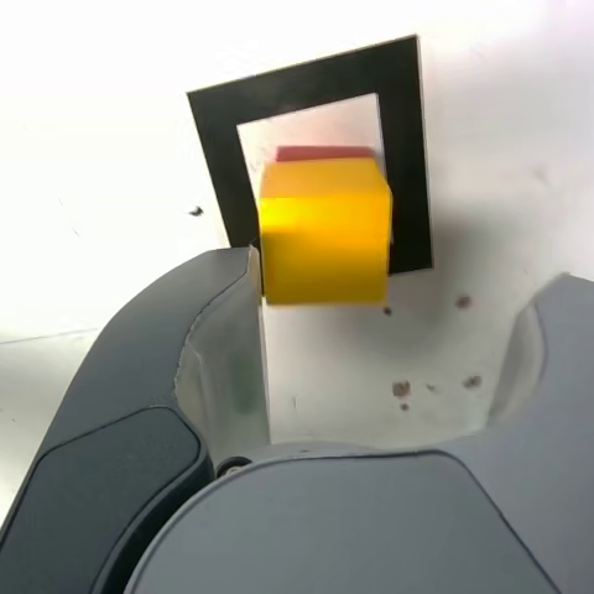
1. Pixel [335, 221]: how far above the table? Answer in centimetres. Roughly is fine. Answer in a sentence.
Its height is 8 centimetres.
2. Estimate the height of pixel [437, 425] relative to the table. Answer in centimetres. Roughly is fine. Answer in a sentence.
Its height is 0 centimetres.
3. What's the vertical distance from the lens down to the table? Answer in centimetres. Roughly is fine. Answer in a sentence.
The camera is at 22 centimetres.
